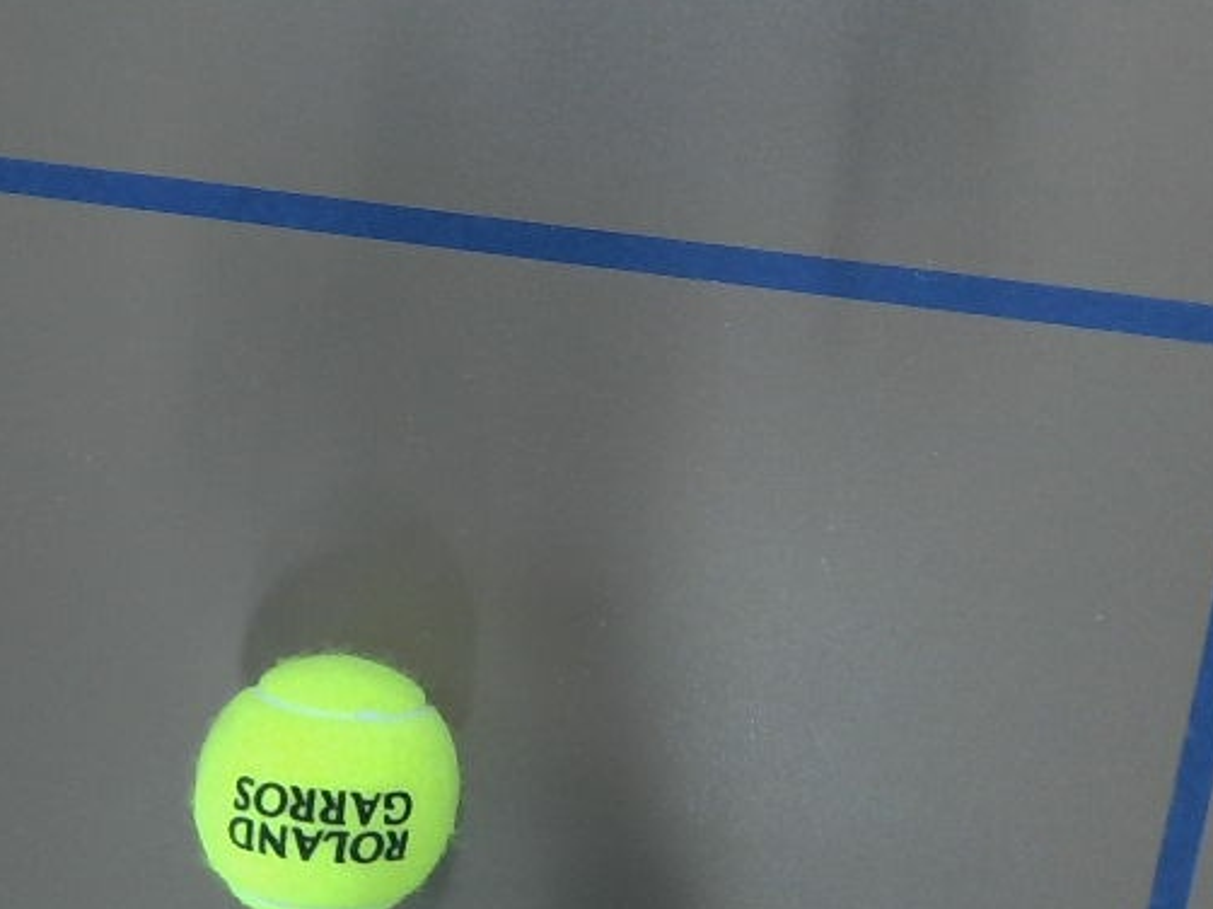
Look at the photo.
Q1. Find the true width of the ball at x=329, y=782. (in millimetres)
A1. about 66 mm

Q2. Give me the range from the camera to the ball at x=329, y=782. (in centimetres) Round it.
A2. about 27 cm

